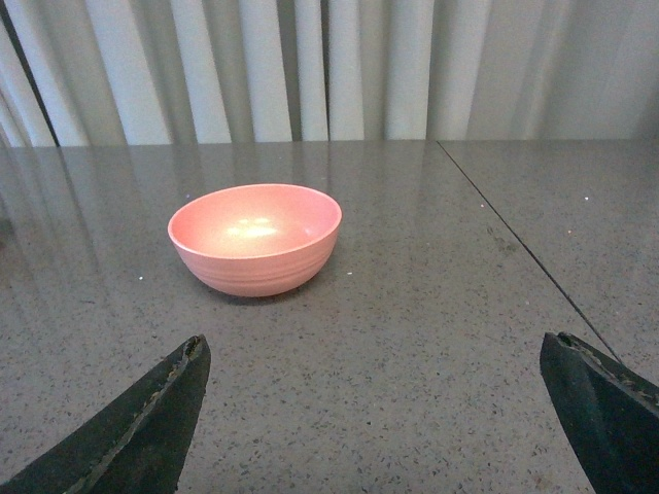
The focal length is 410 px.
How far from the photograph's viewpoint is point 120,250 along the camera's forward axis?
0.386 meters

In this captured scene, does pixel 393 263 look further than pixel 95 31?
No

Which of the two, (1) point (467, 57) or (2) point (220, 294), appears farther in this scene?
(1) point (467, 57)

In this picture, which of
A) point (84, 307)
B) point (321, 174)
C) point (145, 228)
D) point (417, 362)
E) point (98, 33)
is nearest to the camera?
point (417, 362)

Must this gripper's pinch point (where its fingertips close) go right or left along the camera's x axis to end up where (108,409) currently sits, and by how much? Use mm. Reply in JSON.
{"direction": "left", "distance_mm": 47}

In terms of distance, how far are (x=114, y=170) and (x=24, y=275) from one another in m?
0.281

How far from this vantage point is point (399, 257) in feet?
1.216

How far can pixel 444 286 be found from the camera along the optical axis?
32.9 centimetres

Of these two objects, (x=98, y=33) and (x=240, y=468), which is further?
(x=98, y=33)

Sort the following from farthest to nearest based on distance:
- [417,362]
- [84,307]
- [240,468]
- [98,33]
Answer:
[98,33] → [84,307] → [417,362] → [240,468]

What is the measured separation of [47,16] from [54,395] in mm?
637

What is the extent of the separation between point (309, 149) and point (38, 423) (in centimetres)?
52.7

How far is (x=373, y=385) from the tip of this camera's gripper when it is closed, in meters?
0.153

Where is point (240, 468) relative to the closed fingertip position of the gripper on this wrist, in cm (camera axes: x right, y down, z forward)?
(-5.1, 8.3, 9.7)

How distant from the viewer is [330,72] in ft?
2.167

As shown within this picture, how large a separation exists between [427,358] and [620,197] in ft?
1.281

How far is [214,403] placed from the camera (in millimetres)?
231

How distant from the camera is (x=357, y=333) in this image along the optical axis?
0.924 ft

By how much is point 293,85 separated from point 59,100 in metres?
0.383

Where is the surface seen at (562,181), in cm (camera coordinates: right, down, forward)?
(30.5, -9.2, 53.4)

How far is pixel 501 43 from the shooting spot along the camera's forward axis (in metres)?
0.660

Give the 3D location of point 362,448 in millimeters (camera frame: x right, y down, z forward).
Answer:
(17, 99, 206)

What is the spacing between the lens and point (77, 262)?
1.202 ft

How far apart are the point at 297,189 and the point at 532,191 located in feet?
1.019

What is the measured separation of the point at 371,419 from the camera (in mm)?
221

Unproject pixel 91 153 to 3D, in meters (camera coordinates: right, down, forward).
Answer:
(-0.385, -0.159, 0.656)

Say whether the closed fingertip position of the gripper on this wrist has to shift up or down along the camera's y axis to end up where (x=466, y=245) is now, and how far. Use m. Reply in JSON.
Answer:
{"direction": "up", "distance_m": 0.029}
